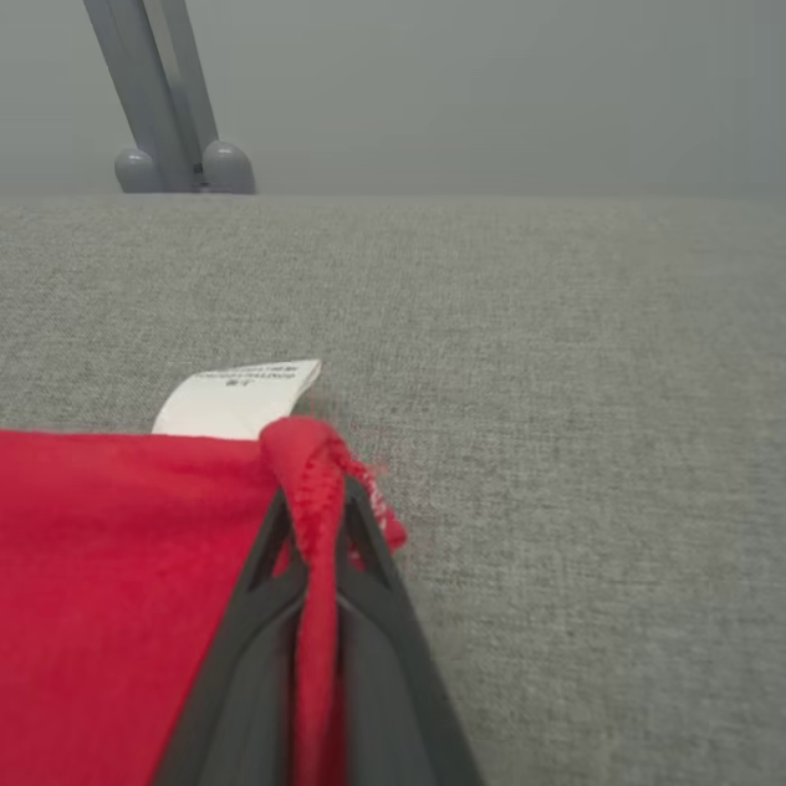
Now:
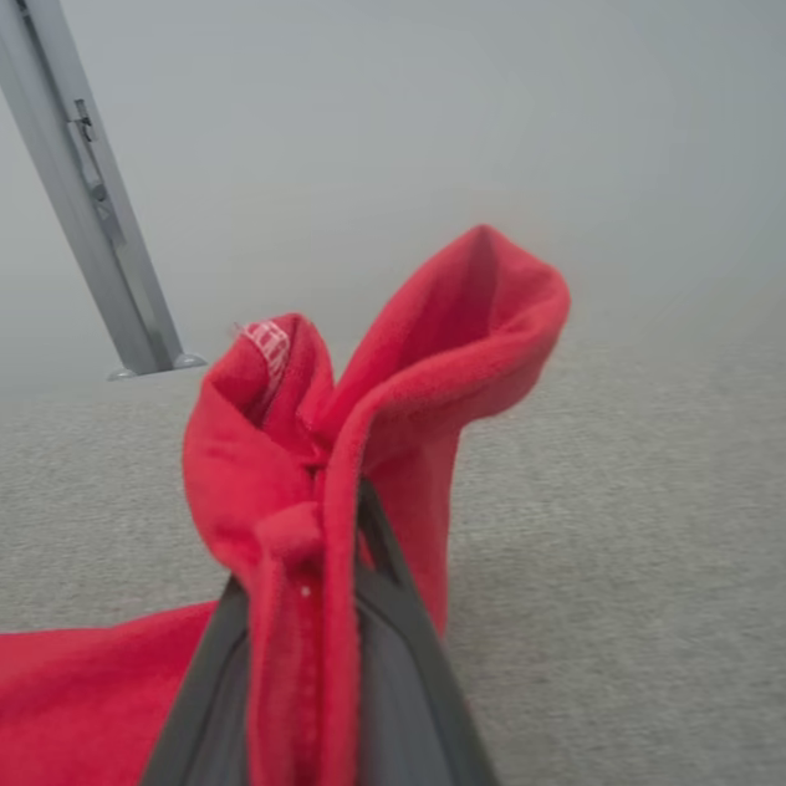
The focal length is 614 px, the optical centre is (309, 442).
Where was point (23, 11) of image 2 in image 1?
out of view
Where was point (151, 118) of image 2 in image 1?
out of view
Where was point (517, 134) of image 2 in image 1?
out of view
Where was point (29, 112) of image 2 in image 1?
out of view
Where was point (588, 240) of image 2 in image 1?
out of view
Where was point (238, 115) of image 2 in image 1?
out of view
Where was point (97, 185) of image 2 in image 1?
out of view
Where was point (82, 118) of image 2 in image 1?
out of view
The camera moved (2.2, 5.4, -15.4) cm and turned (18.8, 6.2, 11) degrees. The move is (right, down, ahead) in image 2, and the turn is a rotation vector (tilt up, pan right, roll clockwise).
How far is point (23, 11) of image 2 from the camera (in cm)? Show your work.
Same point in image 1: out of view, so can't triangulate
Depth by eye ≈ 50.4 cm
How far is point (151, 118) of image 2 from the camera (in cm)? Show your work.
Same point in image 1: out of view, so can't triangulate
Depth by eye ≈ 54.6 cm
